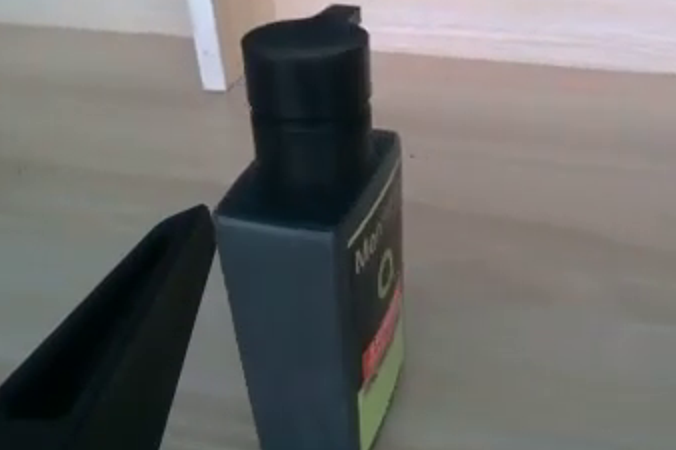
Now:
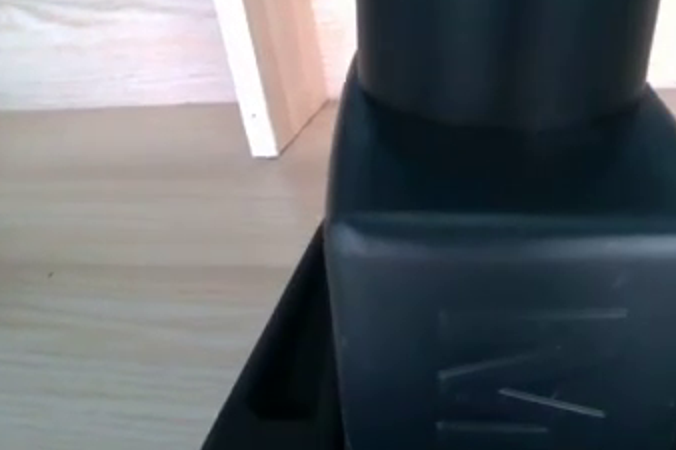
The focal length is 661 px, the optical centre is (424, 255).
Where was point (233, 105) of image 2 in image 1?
[188, 40]
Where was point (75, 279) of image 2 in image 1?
[41, 177]
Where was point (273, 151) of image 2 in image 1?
[221, 86]
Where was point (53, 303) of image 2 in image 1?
[21, 194]
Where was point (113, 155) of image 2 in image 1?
[76, 74]
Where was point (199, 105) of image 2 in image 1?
[157, 35]
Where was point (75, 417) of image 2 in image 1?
[40, 280]
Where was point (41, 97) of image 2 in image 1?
[8, 11]
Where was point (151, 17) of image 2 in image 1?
out of view
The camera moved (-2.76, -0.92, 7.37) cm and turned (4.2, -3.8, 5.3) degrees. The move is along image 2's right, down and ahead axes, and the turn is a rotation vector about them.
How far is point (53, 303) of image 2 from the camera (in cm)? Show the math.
In image 1: (21, 194)
Lens distortion: small
With the camera's turn undone = (21, 194) rotated by (-4.2, 3.8, -5.3) degrees = (78, 278)
Disparity in x = 78 - 53 = 25 px
Pixels from centre = 78 - 424 = -346 px
Depth = (focal length * move right - pixels from centre * move ahead) / disparity = (661 * (-2.76) - (-346) * 7.37) / 25 = (-1824.36 - (-2550.02)) / 25 = 725.66 / 25 = 29.0 cm
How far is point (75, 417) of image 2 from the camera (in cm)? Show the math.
In image 1: (40, 280)
Lens distortion: small
With the camera's turn undone = (40, 280) rotated by (-4.2, 3.8, -5.3) degrees = (100, 359)
Disparity in y = 359 - 417 = -58 px
Pixels from centre = 359 - 255 = 104 px
Depth = (focal length * move down - pixels from centre * move ahead) / disparity = (661 * (-0.92) - 104 * 7.37) / (-58) = (-608.12 - 766.48) / (-58) = -1374.6 / (-58) = 23.7 cm
